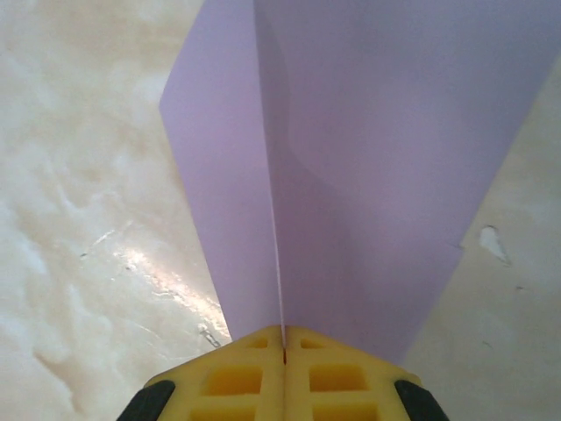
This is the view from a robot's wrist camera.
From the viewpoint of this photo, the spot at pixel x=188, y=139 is 4.2in away.
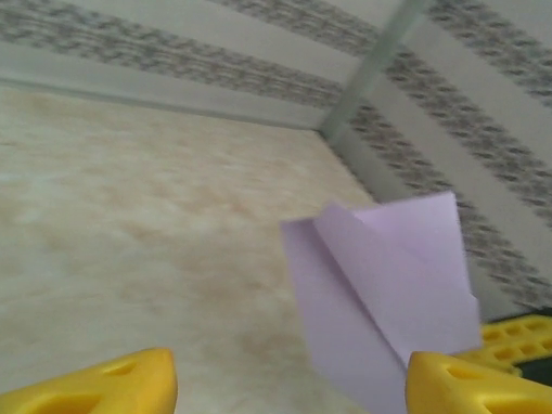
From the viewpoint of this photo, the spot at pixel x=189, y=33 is 26.3in away.
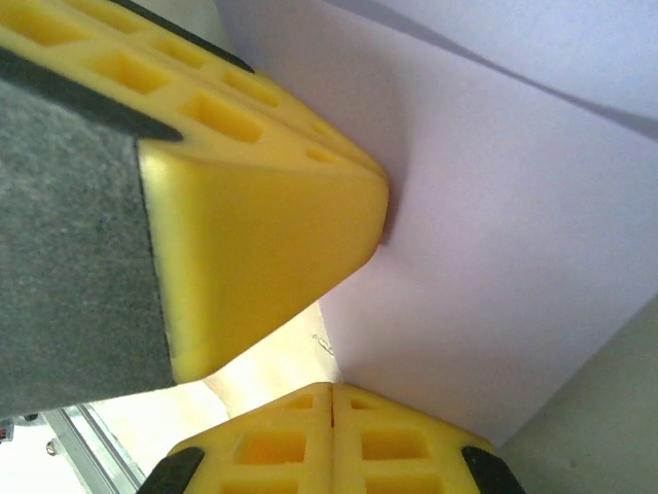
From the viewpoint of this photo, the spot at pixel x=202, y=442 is 2.6in away.
